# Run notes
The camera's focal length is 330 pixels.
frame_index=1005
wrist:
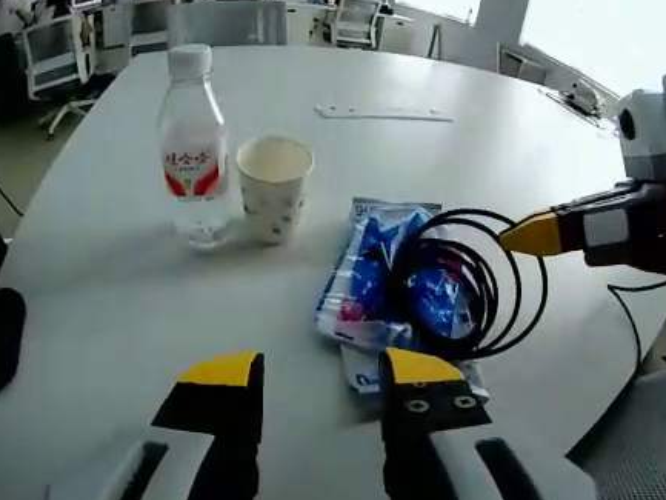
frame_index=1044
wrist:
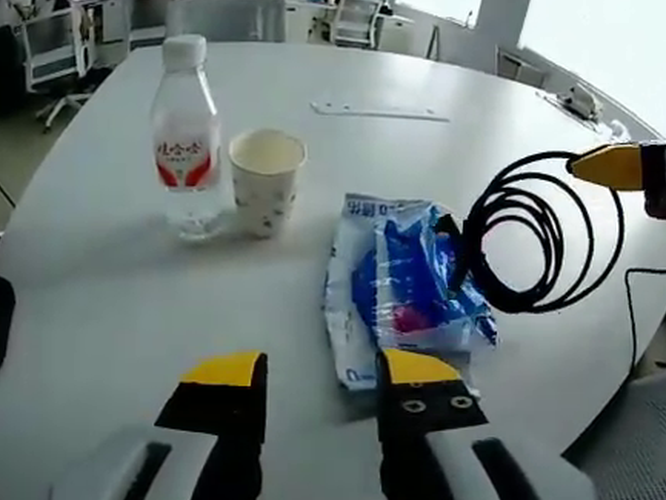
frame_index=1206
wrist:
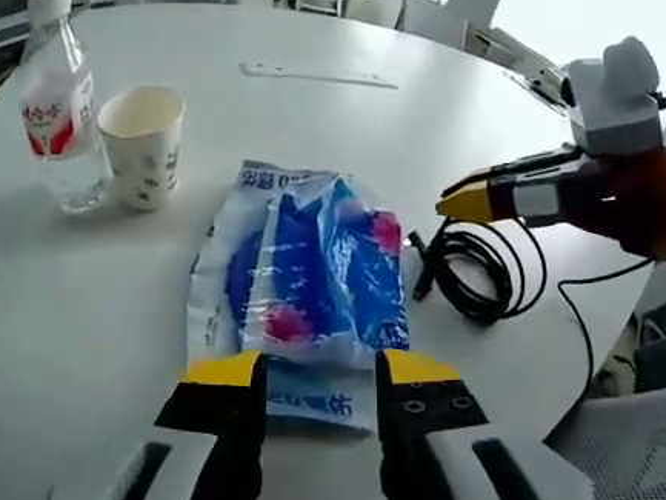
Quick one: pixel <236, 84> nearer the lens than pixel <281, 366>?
No.
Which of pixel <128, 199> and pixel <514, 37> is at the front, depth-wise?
Pixel <128, 199>.
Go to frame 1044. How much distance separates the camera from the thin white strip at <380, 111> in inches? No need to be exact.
22 inches.
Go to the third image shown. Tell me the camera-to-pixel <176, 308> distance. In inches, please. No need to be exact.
8 inches.
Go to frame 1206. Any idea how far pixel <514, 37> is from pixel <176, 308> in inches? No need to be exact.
118 inches.
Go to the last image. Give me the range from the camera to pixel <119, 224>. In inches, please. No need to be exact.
9 inches.
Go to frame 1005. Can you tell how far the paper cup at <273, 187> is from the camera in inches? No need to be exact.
10 inches.
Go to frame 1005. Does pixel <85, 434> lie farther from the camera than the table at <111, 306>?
No.
